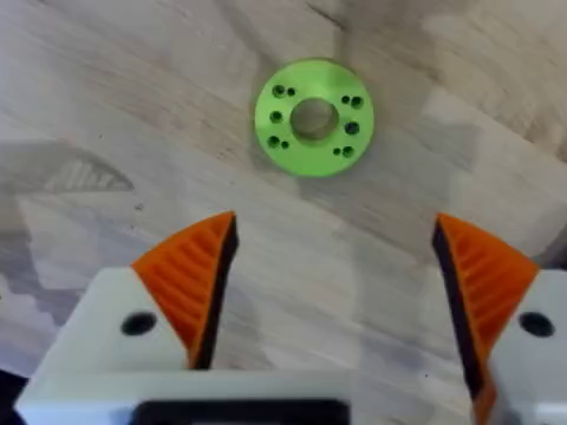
farther from viewpoint point <458, 360> vs point <429, 21>: point <458, 360>
distance from camera to point <333, 138>: 32.5 centimeters
farthest of point <20, 227> and point <95, 313>: point <20, 227>
point <147, 181> range from camera: 37.3 centimeters
point-to-point distance point <333, 138>–point <207, 25>: 12.1 centimeters
viewer distance to point <207, 25>: 31.4 centimeters
point <147, 181>–point <458, 360> distance: 35.8 centimeters
